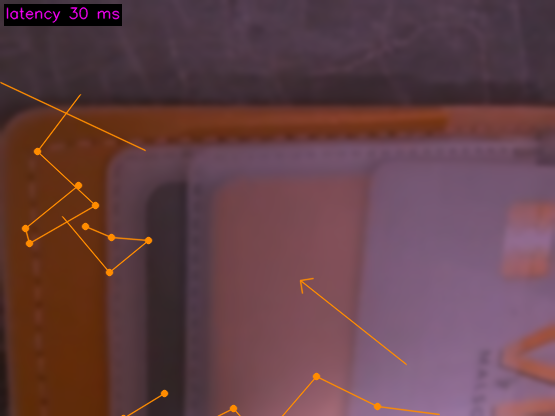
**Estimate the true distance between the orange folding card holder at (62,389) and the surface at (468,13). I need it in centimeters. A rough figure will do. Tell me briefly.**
7 cm

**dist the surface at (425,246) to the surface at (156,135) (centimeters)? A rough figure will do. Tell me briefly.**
Somewhere around 4 cm.

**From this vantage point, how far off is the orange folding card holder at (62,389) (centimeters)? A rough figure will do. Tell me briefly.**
I'd say 10 cm.

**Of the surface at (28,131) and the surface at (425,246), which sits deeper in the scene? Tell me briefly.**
The surface at (425,246) is the farther one.

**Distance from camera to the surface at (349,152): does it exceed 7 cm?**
Yep

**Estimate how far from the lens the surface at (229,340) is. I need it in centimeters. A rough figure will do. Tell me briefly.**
About 11 cm from the camera.

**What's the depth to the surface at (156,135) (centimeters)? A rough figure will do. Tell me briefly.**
The camera is 10 cm from the surface at (156,135).

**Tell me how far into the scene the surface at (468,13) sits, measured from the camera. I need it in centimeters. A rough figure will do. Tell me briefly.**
Close to 12 cm.

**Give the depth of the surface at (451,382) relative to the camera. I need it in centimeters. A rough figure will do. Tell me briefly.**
The depth is 12 cm.

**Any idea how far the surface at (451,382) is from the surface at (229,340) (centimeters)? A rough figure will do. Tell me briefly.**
Best guess: 4 cm.

